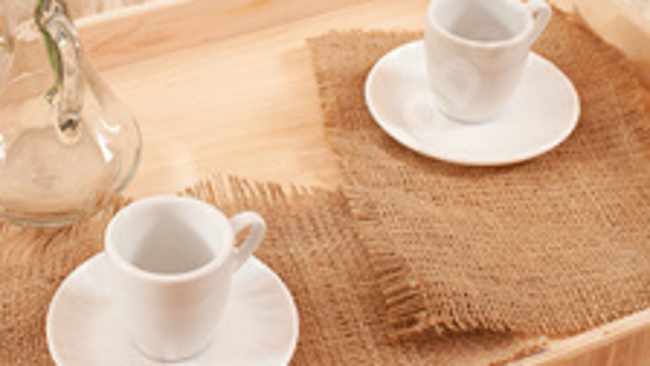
1. From where this photo was taken, how far away is the glass vase located at [44, 106] (centimetres)? Just the number.
117.6
2. depth from camera for the white ceramic cup located at [175, 271]
Use centimetres. Just the number.
107.9
3. what depth is the point at [590, 309] at
Use centimetres. Just the number.
111.8
